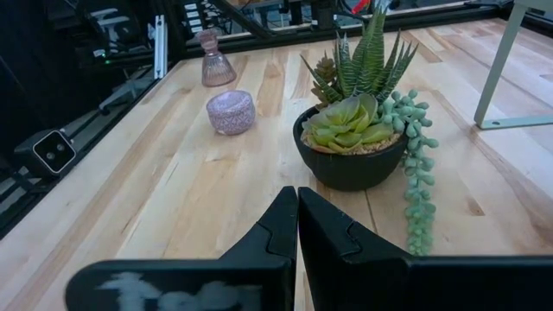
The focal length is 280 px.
If the robot shifts sideways to the camera's right, does it go away from or toward the spiky plant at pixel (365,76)?
=> toward
The spiky plant should sit in the middle of the final image. Adding canvas is not allowed, only trimming: which side, right or left?
=> left
In image coordinates where y increases downward, which object has the smaller y value: the spiky plant or the potted succulent?
=> the spiky plant
